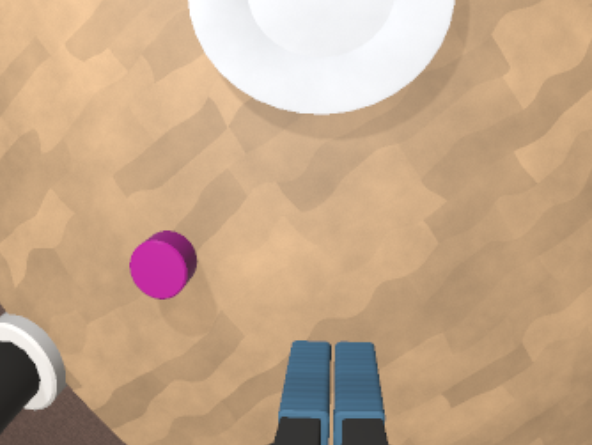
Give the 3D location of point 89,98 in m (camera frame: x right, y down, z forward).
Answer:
(-0.152, -0.090, 0.315)

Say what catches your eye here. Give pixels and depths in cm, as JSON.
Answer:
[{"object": "cylinder", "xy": [163, 265], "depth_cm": 31.0}]

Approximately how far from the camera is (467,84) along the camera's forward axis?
0.966ft

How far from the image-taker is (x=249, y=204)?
0.325 metres

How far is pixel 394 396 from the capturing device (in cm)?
35.5

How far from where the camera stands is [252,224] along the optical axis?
0.329 m

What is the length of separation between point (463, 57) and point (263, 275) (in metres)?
0.207

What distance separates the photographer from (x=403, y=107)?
30.2 cm

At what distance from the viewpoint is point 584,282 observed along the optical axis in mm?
321

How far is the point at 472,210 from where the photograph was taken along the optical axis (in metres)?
0.315

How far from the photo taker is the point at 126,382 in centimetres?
37.0

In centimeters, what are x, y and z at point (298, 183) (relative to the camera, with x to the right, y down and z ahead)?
(0.2, -2.6, 31.9)

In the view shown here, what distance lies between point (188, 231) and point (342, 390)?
0.835 ft

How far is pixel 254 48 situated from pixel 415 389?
0.281 m
